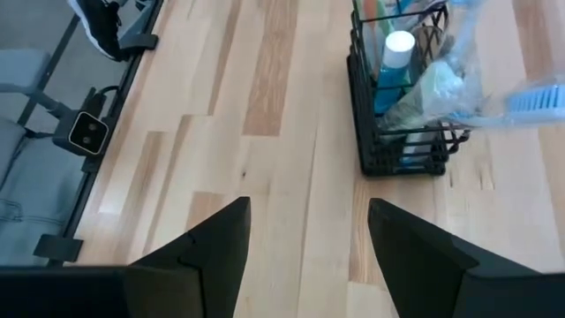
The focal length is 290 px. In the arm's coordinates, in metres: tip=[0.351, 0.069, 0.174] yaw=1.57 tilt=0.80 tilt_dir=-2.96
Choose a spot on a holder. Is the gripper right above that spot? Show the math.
Holder: pixel (383, 158)
Where the gripper would land: (328, 257)
Offset right in the image ≈ 0.055 m
Offset up in the image ≈ 0.079 m
Image right, in the arm's axes = (cos(yaw), sin(yaw)) = (cos(1.57), sin(1.57)) = (0.001, 1.000)
Image up, in the arm's axes = (-sin(yaw), cos(yaw)) = (-1.000, 0.001)
Move = offset right · image right + offset up · image up = 0.055 · (0.001, 1.000) + 0.079 · (-1.000, 0.001) = (-0.079, 0.055) m
New position = tip + move = (0.351, 0.069) + (-0.079, 0.055) = (0.272, 0.124) m
Distance to move = √((-0.079)² + 0.055²) = 0.096 m
Lined up (within 0.02 m)? 0.096 ≥ 0.02, so no
